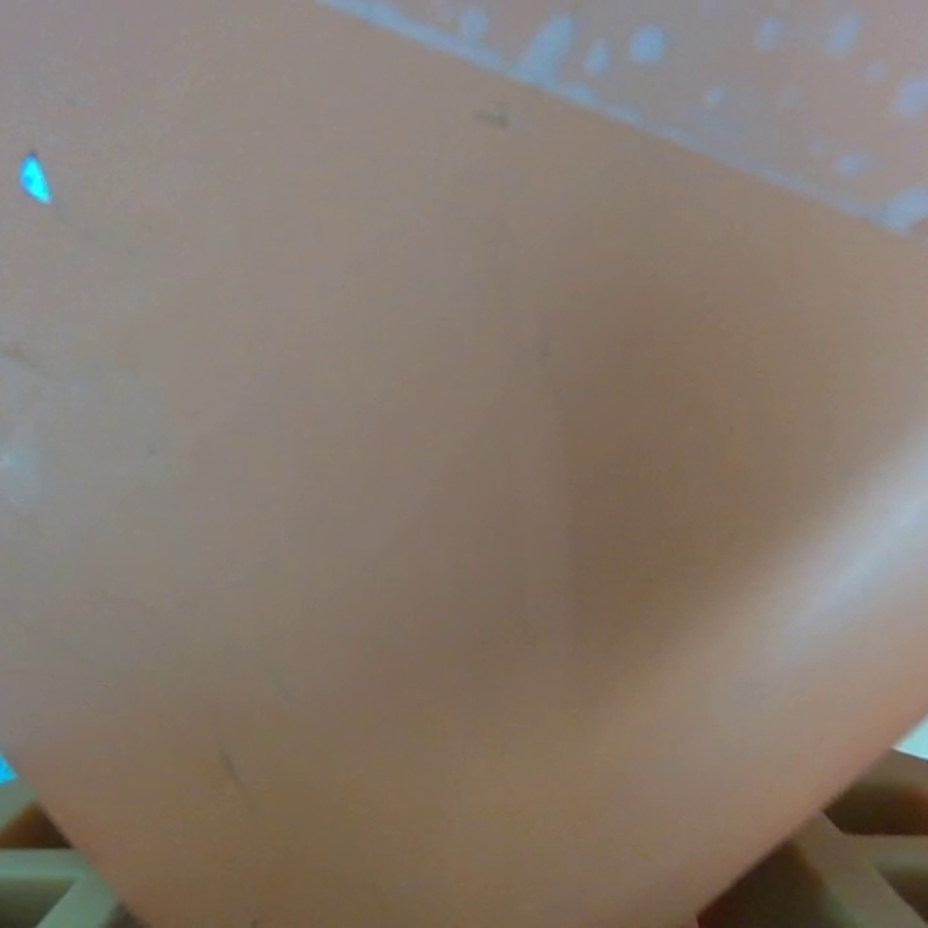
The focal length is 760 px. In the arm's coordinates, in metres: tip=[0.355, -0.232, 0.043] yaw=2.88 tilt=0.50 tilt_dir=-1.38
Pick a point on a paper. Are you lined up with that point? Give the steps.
Paper: pixel (470, 484)
Spot straight below the gripper: (468, 734)
Gap right in the picture ≈ 0.012 m
Gap up in the picture ≈ 0.033 m
Picture right, in the arm's axes = (cos(yaw), sin(yaw)) = (cos(2.88), sin(2.88)) = (-0.966, 0.259)
Picture up, in the arm's axes = (-sin(yaw), cos(yaw)) = (-0.259, -0.966)
Move = gap right × picture right + gap up × picture up = 0.012 × (-0.966, 0.259) + 0.033 × (-0.259, -0.966) = (-0.020, -0.029) m
New position = tip + move = (0.355, -0.232) + (-0.020, -0.029) = (0.335, -0.261) m
Distance to move = √((-0.020)² + (-0.029)²) = 0.035 m
Lined up (within 0.02 m)? 0.035 ≥ 0.02, so no
